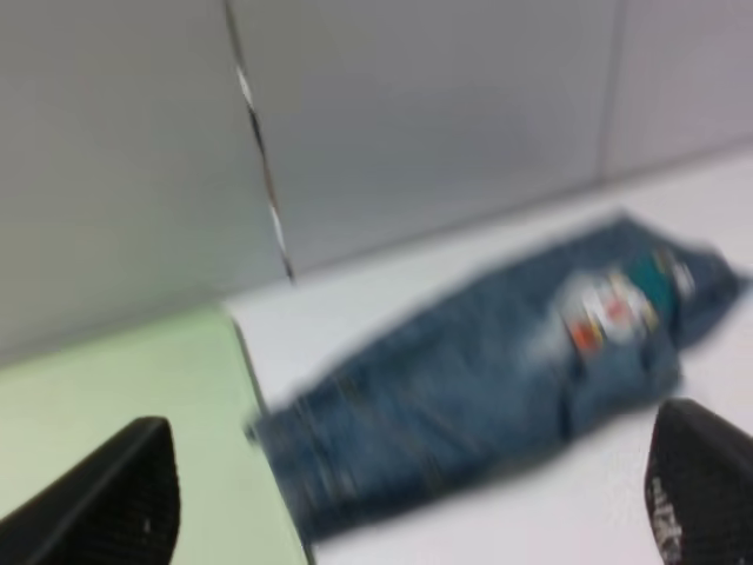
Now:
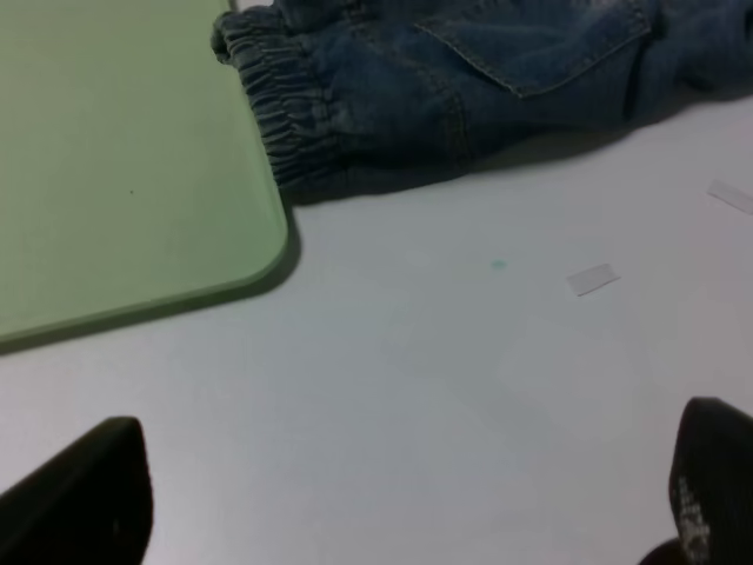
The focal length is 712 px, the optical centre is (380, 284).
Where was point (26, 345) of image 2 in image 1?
out of view
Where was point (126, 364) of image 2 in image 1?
out of view
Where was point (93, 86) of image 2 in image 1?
hidden
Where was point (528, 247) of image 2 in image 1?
out of view
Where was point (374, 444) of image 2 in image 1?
out of view
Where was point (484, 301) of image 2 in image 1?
out of view
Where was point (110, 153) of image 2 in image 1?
hidden
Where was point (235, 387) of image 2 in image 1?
out of view
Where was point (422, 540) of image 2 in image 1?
out of view
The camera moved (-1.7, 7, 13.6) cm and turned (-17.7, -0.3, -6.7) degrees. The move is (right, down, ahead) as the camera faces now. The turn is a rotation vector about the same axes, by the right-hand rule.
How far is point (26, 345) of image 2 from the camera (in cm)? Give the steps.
Match in image 1: out of view, so can't triangulate
Depth ≈ 32.6 cm
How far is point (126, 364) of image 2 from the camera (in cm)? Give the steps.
Match in image 1: out of view, so can't triangulate
Depth ≈ 32.3 cm
